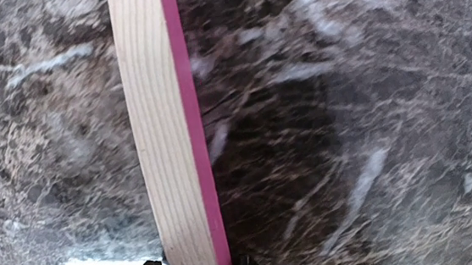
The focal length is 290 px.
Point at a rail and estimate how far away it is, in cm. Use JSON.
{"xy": [158, 125], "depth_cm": 7.9}
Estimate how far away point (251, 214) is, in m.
0.093
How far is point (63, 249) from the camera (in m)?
0.111
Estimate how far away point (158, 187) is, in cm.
8.1
